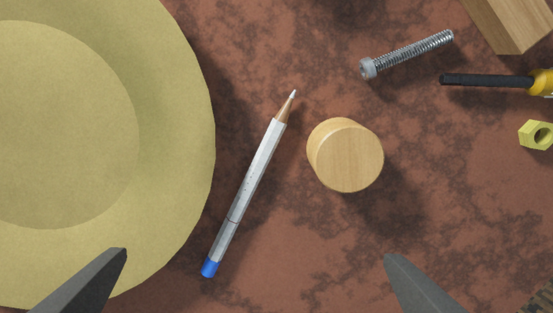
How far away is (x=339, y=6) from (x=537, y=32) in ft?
0.33

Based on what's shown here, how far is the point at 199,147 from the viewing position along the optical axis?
0.19 metres

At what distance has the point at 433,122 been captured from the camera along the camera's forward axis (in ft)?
0.71

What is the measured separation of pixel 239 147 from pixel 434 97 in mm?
119

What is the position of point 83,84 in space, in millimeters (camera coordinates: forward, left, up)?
(189, 109, 41)

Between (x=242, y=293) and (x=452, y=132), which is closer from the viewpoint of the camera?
(x=452, y=132)

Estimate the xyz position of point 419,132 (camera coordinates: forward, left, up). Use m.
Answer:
(0.217, -0.086, 0.014)

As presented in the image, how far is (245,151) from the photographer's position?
0.695 feet

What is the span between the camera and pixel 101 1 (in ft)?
0.56

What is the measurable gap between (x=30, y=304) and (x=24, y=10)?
17.3 centimetres

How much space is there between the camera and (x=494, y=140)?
0.22m

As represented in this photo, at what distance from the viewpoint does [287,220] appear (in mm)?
227

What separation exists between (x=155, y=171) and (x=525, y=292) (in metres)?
0.27

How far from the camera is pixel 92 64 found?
7.35 inches

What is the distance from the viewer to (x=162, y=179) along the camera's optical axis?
0.661ft
